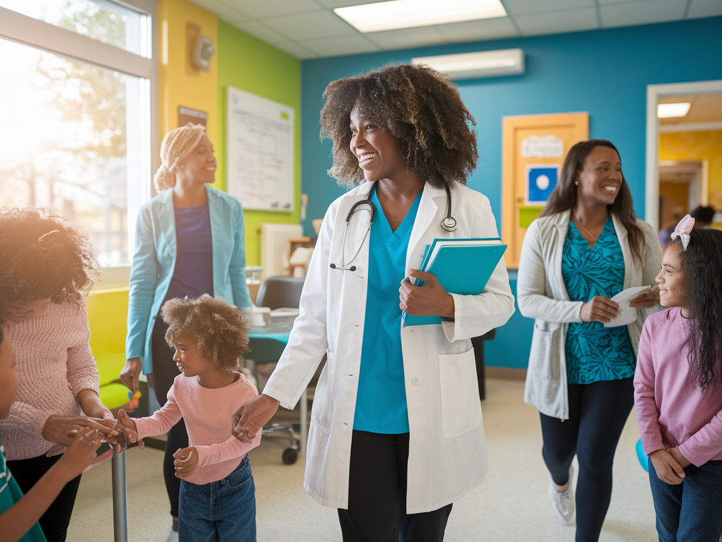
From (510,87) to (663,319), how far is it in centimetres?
389

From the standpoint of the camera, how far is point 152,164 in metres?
4.10

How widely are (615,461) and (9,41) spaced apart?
4021mm

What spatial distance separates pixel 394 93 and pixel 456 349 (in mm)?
604

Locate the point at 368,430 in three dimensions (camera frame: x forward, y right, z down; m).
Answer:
(1.32, 0.02, 0.35)

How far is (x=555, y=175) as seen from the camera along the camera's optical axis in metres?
5.01

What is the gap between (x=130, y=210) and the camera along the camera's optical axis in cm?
411

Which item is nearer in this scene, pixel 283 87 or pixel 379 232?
pixel 379 232

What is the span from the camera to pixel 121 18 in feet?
12.8

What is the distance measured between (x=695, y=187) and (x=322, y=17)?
6.88 meters

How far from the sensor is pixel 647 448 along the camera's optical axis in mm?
1573

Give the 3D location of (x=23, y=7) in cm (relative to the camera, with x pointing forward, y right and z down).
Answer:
(320, -186, -144)

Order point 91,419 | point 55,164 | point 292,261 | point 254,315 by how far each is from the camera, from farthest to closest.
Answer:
point 292,261
point 55,164
point 254,315
point 91,419

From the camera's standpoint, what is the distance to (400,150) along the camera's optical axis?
55.4 inches

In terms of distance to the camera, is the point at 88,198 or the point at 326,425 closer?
the point at 326,425

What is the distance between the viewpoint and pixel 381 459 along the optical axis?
1.32 metres

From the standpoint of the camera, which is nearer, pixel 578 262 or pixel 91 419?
pixel 91 419

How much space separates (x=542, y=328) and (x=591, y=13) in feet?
10.9

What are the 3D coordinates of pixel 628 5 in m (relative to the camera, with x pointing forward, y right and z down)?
(4.32, 1.91, -1.90)

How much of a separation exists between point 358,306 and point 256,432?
379mm

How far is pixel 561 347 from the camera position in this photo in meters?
2.07

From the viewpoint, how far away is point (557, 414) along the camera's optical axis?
2073 mm

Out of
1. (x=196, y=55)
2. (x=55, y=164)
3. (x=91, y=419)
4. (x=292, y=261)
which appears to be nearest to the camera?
(x=91, y=419)
